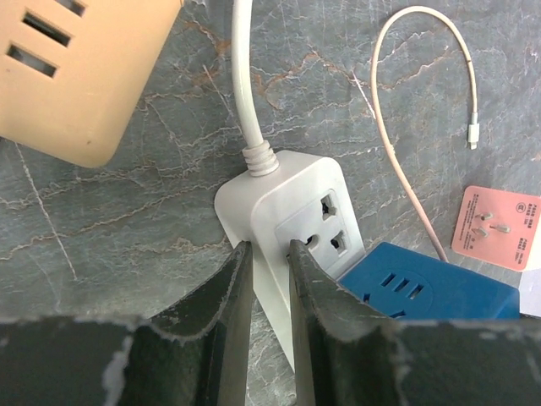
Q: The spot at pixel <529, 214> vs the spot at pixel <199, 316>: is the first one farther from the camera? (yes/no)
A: yes
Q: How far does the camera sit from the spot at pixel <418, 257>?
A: That's 15.8 cm.
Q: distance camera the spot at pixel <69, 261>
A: The depth is 12.9 cm.
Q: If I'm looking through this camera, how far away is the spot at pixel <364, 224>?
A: 23.4 cm from the camera.
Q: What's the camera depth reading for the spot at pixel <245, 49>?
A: It's 13.8 cm away.
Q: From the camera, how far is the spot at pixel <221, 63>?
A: I'd estimate 15.0 cm.
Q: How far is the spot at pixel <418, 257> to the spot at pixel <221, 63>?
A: 11.7 cm
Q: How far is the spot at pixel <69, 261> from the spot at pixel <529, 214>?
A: It's about 30.9 cm.
